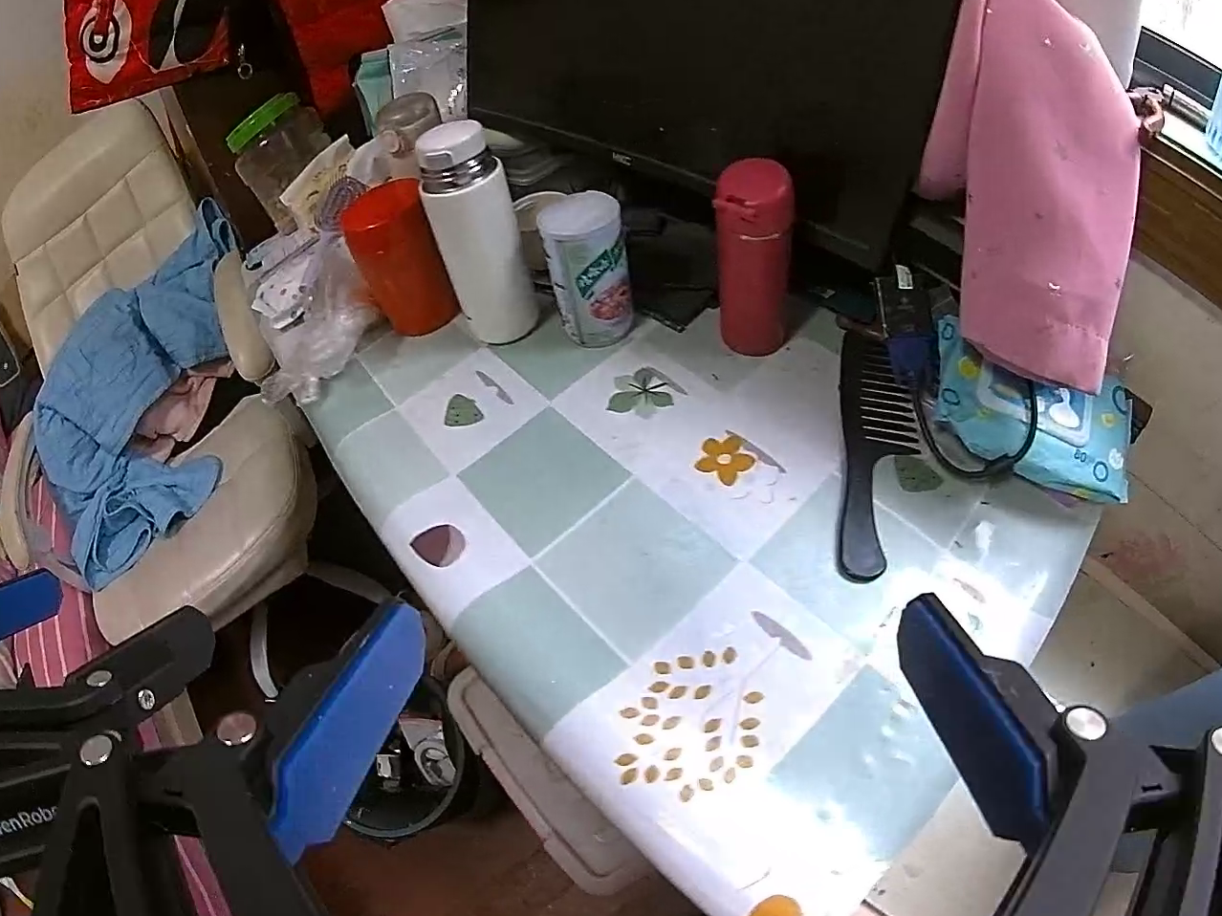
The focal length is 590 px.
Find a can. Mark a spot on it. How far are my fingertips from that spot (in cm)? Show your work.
Where the fingertips would meet: at (666, 605), depth ≈ 12.9 cm
Can: at (581, 234), depth ≈ 41.8 cm
Ahead = object depth - fingertip depth = 41.8 - 12.9 = 28.9 cm
Right of the fingertips ≈ -6.1 cm
Down from the fingertips ≈ -19.1 cm
Straight-line distance = √(ahead² + right² + down²) = √(28.9² + (-6.1)² + (-19.1)²) = 35.2 cm
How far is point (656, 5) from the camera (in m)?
0.384
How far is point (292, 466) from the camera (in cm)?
77.4
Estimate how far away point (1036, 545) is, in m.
0.360
